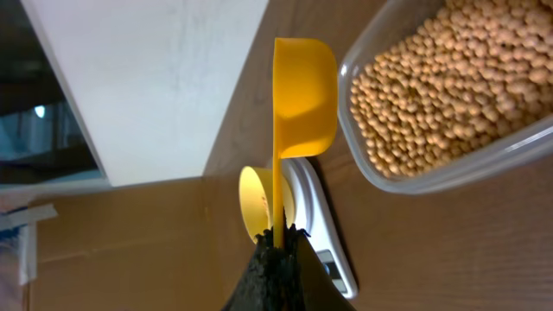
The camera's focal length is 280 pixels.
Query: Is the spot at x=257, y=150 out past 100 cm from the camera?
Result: nope
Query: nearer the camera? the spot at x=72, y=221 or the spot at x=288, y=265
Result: the spot at x=288, y=265
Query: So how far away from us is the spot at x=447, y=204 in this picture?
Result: 23.4 cm
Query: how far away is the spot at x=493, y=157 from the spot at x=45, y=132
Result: 100.8 cm
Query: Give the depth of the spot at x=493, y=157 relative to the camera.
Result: 13.9 cm
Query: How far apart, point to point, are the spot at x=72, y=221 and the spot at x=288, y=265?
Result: 120.3 cm
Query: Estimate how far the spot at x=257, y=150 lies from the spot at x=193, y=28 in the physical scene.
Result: 26.5 cm
